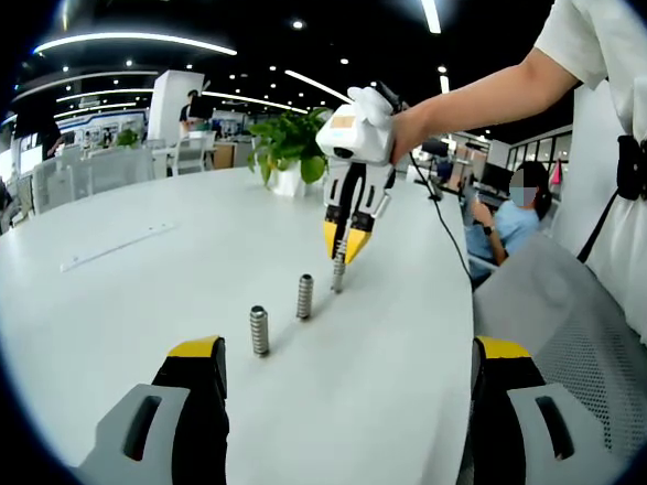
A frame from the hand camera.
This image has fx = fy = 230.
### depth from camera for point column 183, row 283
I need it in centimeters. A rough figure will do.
28 cm

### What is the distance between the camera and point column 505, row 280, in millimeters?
280 mm

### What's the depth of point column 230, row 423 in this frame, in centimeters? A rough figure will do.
13 cm

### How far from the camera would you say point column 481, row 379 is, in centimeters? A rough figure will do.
6 cm

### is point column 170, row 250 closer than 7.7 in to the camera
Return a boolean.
false

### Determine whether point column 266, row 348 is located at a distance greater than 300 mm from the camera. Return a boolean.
false

